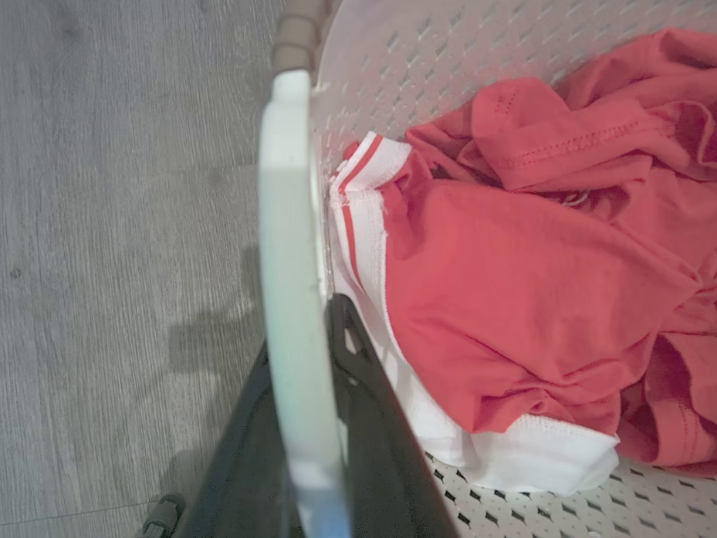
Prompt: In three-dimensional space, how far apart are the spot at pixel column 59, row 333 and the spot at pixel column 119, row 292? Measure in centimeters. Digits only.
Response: 6.8

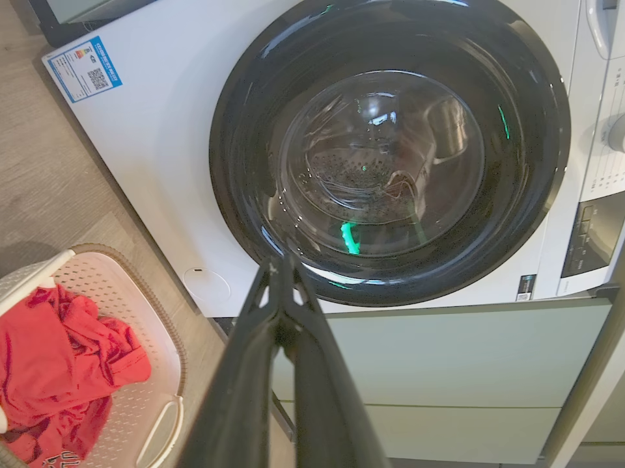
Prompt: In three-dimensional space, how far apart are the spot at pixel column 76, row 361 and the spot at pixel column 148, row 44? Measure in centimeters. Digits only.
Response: 44.0

